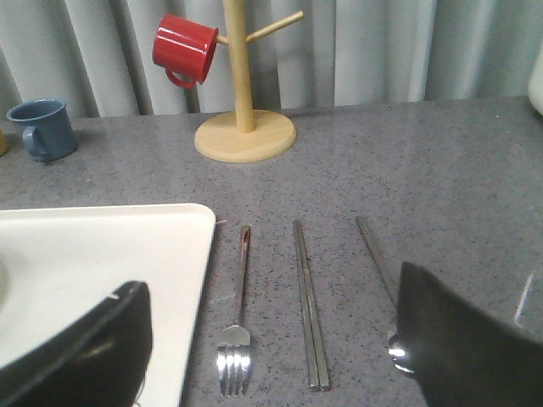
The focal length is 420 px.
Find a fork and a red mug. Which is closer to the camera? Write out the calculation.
Fork: at (234, 339), depth ≈ 33.3 cm
Red mug: at (185, 44), depth ≈ 50.9 cm
Comparison: 33.3 < 50.9
Answer: fork
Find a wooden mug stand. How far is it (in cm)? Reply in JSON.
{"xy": [248, 135], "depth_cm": 59.5}
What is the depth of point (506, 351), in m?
0.075
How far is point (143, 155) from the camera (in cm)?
58.7
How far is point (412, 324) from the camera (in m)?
0.107
